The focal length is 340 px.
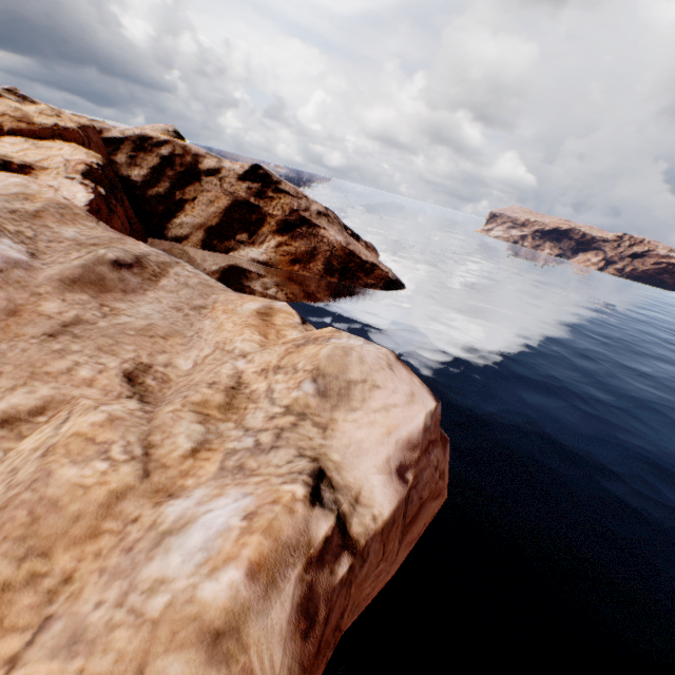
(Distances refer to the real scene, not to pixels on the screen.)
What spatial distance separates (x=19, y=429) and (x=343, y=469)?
5.51 meters

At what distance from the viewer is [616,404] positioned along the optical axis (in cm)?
2717

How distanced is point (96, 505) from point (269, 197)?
126 ft

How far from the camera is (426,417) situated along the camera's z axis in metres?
6.46

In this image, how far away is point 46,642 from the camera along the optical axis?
3.26 meters

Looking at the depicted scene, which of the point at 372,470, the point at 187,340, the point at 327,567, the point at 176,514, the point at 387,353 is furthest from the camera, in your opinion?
the point at 187,340

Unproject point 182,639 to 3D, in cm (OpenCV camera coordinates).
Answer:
(-138, 270, 302)

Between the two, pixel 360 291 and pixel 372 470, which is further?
pixel 360 291

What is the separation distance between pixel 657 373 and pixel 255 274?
4414 cm

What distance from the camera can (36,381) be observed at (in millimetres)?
6520

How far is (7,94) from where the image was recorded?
39.1 m

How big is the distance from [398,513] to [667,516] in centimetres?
2045

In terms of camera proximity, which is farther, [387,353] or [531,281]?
[531,281]

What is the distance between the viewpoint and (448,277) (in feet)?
180

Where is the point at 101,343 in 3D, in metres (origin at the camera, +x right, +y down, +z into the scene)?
(-5.35, 0.13, 7.66)

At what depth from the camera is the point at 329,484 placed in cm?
480

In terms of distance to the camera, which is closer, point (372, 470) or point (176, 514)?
point (176, 514)

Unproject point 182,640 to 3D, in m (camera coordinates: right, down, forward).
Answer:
(-1.38, 2.70, 3.01)

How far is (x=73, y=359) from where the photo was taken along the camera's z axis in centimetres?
710

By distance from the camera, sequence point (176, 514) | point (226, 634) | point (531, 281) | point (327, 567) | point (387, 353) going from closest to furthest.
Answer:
point (226, 634) → point (327, 567) → point (176, 514) → point (387, 353) → point (531, 281)

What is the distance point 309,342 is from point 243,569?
203 inches

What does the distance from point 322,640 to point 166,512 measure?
2315 millimetres

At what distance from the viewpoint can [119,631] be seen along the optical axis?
318 cm
